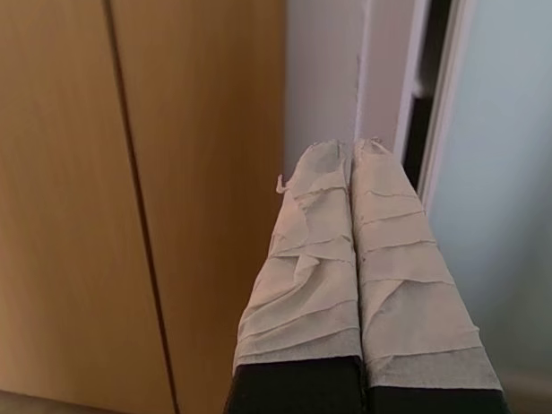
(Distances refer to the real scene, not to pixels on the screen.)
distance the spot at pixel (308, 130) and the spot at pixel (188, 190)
approximately 17.5 cm
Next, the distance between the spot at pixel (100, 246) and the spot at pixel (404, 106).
approximately 41.4 cm
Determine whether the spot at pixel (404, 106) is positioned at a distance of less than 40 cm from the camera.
no
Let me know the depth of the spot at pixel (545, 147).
approximately 71.9 cm
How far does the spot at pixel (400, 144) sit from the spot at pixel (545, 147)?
approximately 18.6 cm
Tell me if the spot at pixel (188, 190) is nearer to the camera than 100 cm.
yes
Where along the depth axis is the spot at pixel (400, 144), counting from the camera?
approximately 70.5 cm
